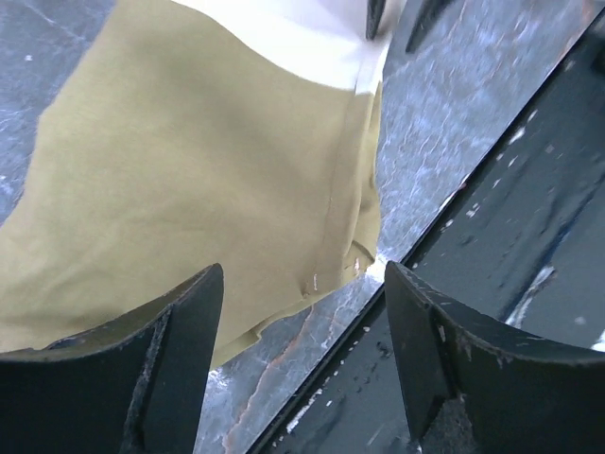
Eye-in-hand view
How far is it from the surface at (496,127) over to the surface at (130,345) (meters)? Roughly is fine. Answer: Approx. 0.23 meters
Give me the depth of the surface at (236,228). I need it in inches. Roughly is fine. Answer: Approx. 7 inches
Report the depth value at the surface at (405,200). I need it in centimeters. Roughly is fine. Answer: Approx. 21 centimeters
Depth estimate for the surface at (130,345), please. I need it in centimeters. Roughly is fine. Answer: Approx. 7 centimeters
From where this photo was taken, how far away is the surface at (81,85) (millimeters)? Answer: Approx. 177 millimeters
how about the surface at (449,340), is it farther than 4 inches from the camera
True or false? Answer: False
